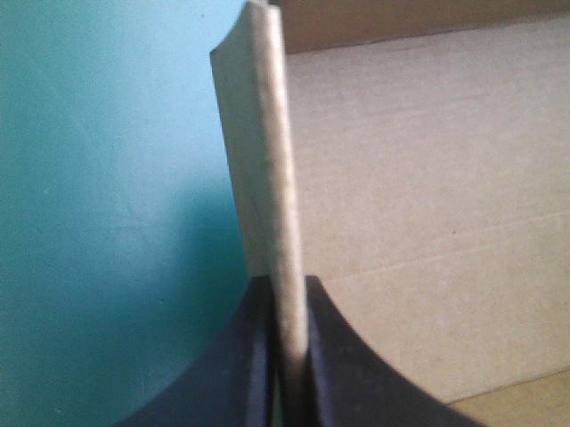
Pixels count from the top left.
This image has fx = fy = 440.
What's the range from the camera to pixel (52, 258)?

From where the picture was taken, pixel (52, 258) is about 10.2 inches away.

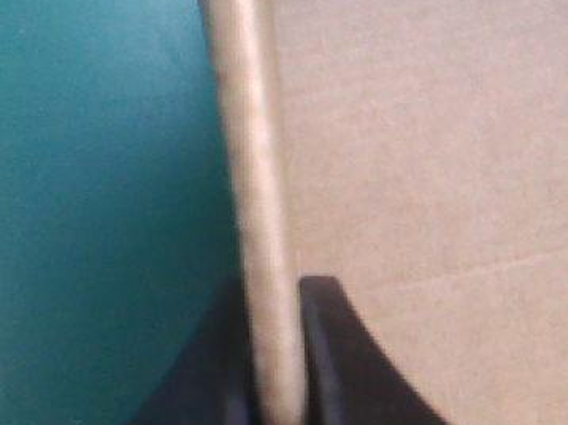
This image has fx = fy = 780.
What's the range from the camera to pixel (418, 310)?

From where the picture was taken, pixel (418, 310) is about 7.4 inches away.

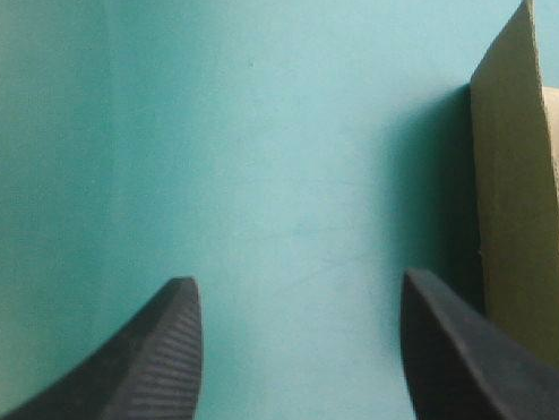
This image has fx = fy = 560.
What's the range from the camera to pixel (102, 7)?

From where the picture was taken, pixel (102, 7) is about 12.9 inches away.

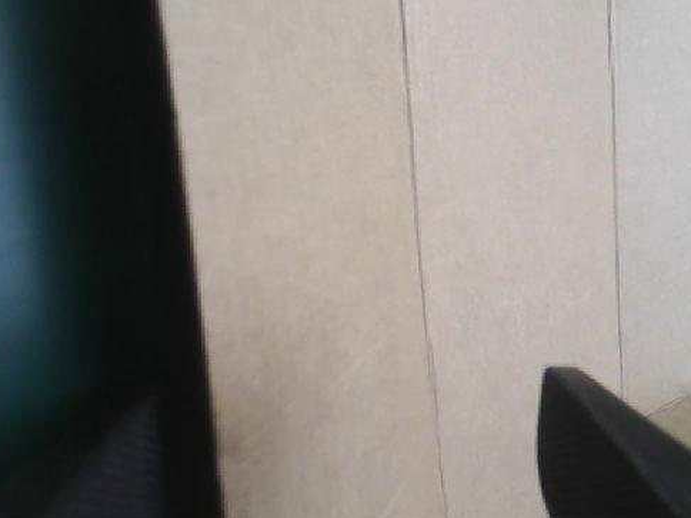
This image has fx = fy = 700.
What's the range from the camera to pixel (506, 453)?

From where the picture was taken, pixel (506, 453) is about 10.1 inches away.

